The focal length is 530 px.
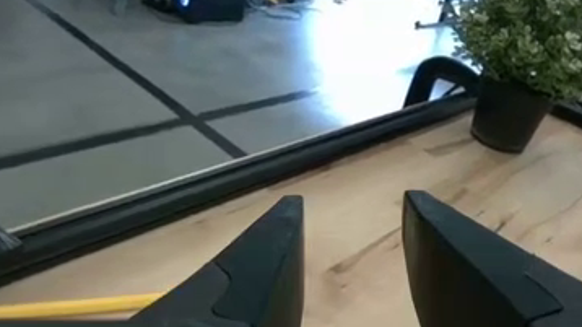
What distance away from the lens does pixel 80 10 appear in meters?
3.093

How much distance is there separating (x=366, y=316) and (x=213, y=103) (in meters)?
2.146

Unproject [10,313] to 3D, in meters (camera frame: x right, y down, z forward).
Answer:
(-0.144, 0.076, 0.278)

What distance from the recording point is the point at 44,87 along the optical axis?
2.226m

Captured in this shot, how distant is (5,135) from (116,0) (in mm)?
1563

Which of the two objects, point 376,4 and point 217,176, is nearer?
point 217,176

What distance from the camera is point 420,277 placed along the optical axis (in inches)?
3.68

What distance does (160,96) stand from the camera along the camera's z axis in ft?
7.768

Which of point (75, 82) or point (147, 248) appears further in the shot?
point (75, 82)

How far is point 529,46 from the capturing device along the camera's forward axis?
48.8 cm

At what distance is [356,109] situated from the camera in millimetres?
2664

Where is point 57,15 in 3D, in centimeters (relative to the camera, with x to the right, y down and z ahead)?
(-132.5, -84.3, 296.2)

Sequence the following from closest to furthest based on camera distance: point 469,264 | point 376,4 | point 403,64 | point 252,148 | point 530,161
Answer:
point 469,264 → point 530,161 → point 252,148 → point 403,64 → point 376,4

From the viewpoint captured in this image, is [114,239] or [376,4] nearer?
[114,239]

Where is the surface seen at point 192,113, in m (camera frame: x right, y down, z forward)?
(-0.423, -0.220, 2.281)

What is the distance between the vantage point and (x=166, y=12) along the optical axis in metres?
3.389

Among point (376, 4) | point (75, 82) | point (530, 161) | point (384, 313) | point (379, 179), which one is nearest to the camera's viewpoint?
point (384, 313)

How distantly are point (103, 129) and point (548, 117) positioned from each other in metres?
1.690

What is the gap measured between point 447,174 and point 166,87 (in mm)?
2113

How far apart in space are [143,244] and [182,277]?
0.037 m

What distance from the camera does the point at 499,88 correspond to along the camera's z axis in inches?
21.79

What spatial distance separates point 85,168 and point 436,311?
1.851 m

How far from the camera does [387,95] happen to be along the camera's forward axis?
290.4 cm
